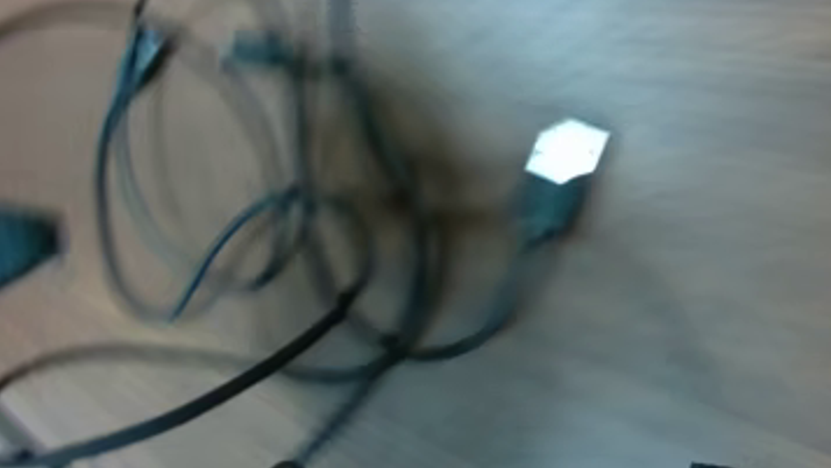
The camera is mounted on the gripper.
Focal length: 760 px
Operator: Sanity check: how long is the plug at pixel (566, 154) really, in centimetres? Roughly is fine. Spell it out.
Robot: four centimetres
